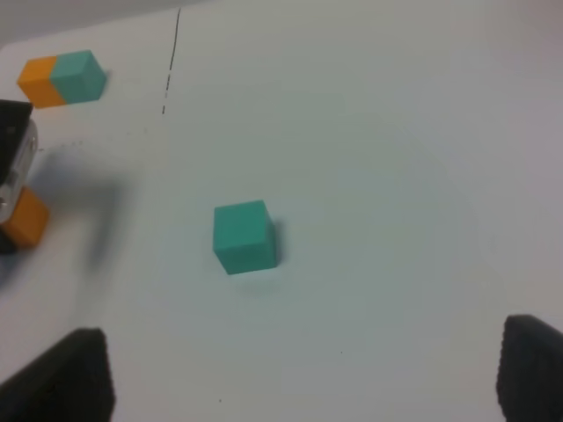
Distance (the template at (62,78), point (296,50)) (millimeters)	258
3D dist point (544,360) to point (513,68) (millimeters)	474
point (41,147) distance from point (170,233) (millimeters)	213
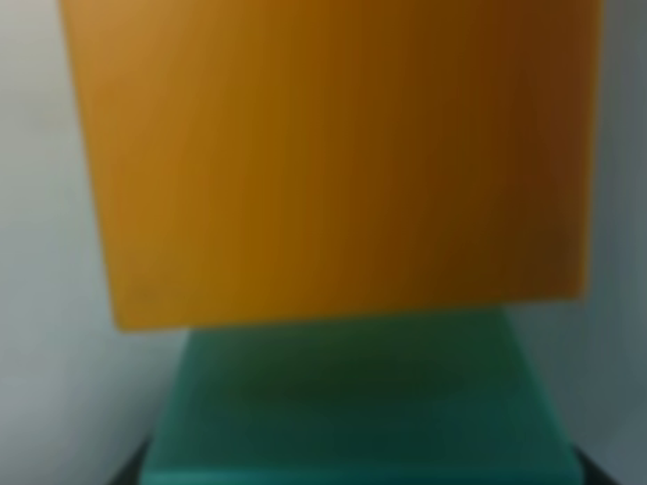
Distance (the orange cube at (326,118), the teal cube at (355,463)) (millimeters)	36
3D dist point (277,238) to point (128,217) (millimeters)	13
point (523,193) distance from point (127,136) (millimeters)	34
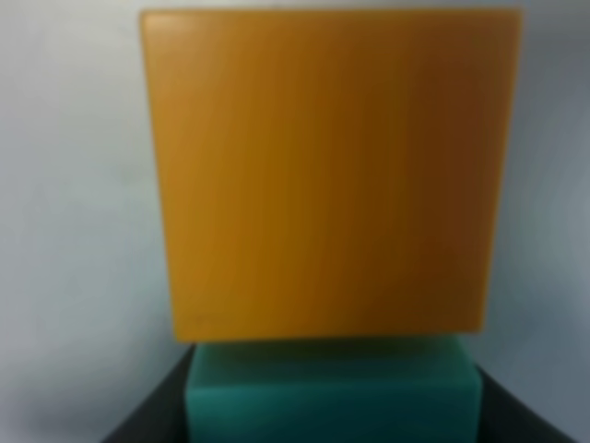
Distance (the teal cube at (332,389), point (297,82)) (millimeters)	45
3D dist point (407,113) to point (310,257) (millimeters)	22
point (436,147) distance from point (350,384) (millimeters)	37
